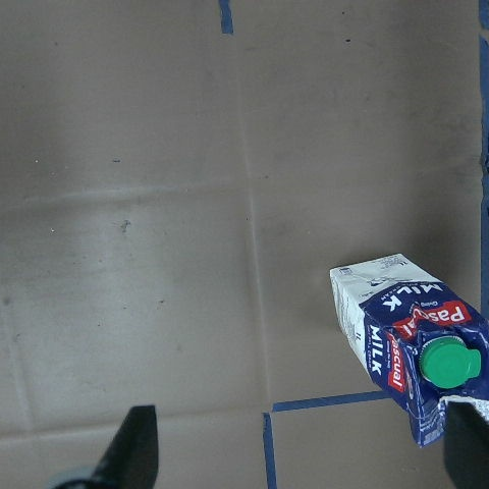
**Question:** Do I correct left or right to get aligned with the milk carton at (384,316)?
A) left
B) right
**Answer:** B) right

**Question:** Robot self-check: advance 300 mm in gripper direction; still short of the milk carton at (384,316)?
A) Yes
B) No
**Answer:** B) No

